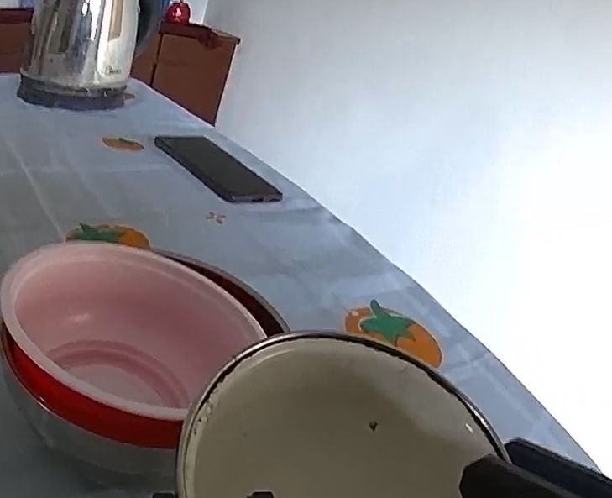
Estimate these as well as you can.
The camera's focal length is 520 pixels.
**Guess how far the pink bowl at (117,334) is from the lens. No need to be exact. Tell me briefly. If something is missing from the image, reply "N/A".**
I'd estimate 0.24 meters.

**Do you see a black phone anywhere? Return a boolean.**
True

**Where in the image do you see the steel kettle, and how far from the camera (in m)? If something is missing from the image, reply "N/A".**
(87,23), 0.61 meters

**Find a red bowl and give the pixel. If something is missing from the image, reply "N/A".**
(67,398)

